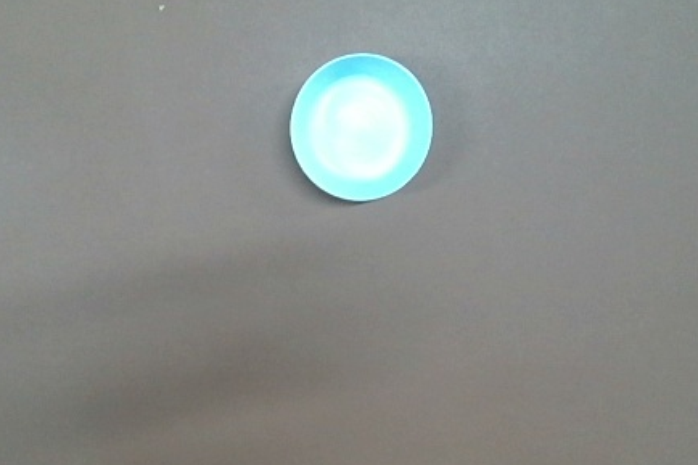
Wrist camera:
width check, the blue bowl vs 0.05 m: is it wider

yes

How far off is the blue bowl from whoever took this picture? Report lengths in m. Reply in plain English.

It's about 0.556 m away.

